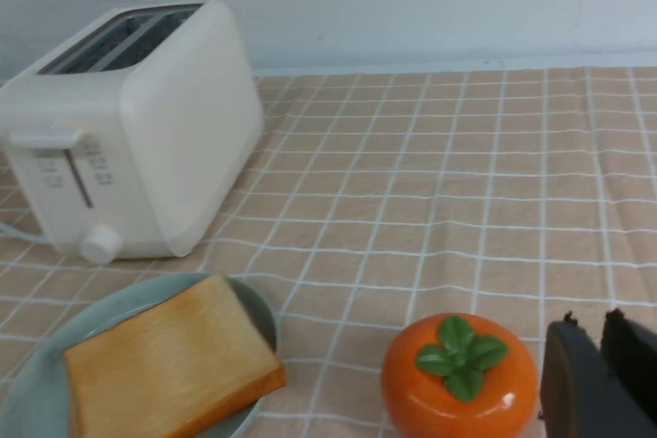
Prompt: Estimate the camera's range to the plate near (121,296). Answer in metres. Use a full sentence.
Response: Along the camera's viewing axis, the plate near (121,296) is 0.44 metres out.

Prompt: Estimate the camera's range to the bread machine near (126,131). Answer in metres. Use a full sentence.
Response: Along the camera's viewing axis, the bread machine near (126,131) is 0.40 metres out.

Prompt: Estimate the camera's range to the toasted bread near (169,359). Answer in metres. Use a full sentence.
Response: Along the camera's viewing axis, the toasted bread near (169,359) is 0.36 metres out.

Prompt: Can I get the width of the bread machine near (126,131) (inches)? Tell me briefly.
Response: For the bread machine near (126,131), the width is 9 inches.

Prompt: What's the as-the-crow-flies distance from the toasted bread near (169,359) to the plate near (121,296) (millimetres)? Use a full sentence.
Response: Measured point to point, the toasted bread near (169,359) and the plate near (121,296) are 107 millimetres apart.

